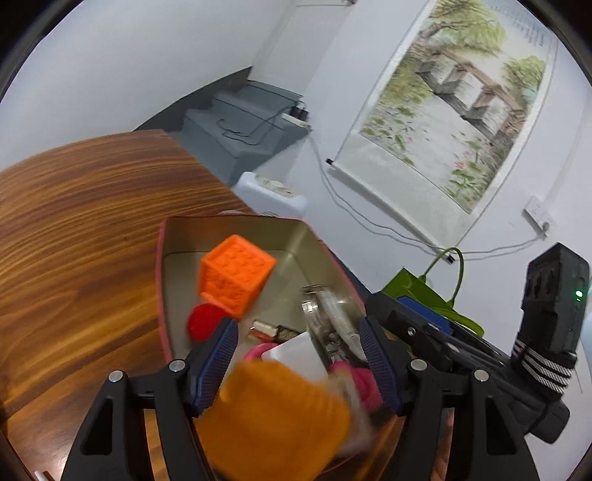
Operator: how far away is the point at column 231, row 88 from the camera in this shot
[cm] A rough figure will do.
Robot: 144cm
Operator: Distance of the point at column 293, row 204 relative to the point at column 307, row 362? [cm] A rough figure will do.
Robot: 56cm
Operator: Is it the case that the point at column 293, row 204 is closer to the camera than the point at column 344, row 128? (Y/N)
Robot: Y
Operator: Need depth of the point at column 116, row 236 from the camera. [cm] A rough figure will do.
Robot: 22cm
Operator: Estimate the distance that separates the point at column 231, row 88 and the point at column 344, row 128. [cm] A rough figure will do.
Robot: 116cm
